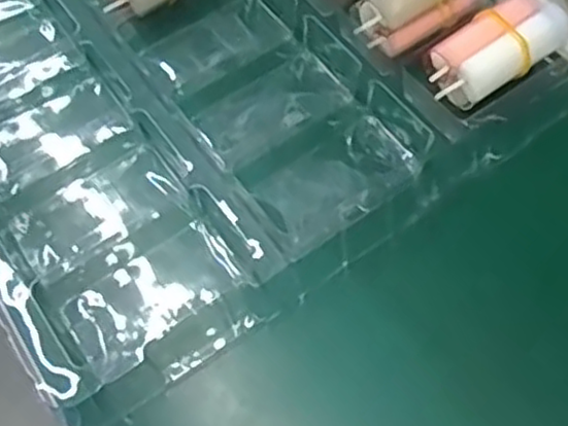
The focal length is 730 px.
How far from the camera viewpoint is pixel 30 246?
330 mm

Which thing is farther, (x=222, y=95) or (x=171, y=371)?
(x=222, y=95)

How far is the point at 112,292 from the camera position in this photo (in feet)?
1.045

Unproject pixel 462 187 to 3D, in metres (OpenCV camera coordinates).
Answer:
(0.082, -0.012, 0.335)

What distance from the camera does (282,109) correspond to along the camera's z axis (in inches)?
14.05

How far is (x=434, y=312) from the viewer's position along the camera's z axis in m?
0.321

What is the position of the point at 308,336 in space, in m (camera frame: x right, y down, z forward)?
(0.011, 0.053, 0.314)

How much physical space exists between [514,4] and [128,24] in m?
0.191

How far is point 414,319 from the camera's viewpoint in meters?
0.321

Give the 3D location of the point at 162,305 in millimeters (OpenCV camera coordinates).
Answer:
(-52, 39, 311)

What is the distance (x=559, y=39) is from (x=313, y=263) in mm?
160

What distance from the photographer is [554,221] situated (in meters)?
0.336

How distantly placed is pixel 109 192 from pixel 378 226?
0.411 feet

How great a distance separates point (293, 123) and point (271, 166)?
1.00 inches

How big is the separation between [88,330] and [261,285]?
77mm

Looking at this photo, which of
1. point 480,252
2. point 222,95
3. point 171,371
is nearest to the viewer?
point 171,371

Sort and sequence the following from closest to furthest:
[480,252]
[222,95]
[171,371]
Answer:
1. [171,371]
2. [480,252]
3. [222,95]

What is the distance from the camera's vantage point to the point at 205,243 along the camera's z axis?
0.326 meters

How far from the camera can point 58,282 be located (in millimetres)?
321

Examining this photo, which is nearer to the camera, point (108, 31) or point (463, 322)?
point (463, 322)

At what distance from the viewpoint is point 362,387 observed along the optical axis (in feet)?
1.032

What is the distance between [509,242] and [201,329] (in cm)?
14.4

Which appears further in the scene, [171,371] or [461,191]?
[461,191]
